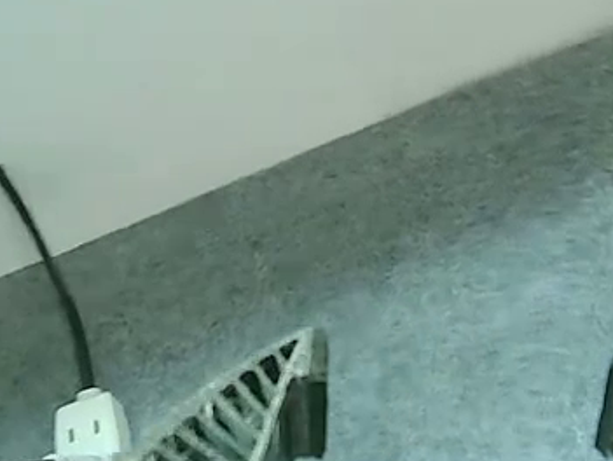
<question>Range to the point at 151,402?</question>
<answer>The point at 151,402 is at a depth of 40.0 cm.</answer>
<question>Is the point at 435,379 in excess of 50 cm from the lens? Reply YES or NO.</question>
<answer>NO</answer>
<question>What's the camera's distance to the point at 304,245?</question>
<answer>The camera is separated from the point at 304,245 by 42.9 cm.</answer>
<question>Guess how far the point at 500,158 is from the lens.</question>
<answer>By my estimate, the point at 500,158 is 43.4 cm from the camera.</answer>
